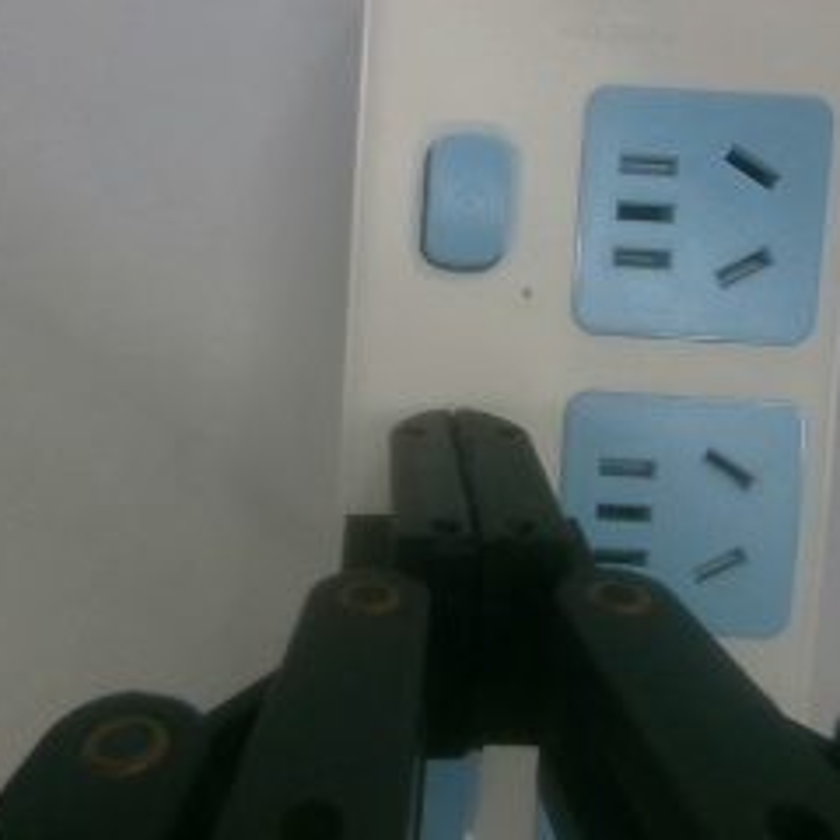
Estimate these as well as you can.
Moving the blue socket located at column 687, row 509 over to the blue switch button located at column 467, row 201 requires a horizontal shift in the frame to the left.
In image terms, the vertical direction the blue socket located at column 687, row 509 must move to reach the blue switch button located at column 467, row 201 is up.
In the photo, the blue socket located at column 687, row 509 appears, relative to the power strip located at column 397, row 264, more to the right.
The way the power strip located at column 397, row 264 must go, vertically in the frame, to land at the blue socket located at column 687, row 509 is down.
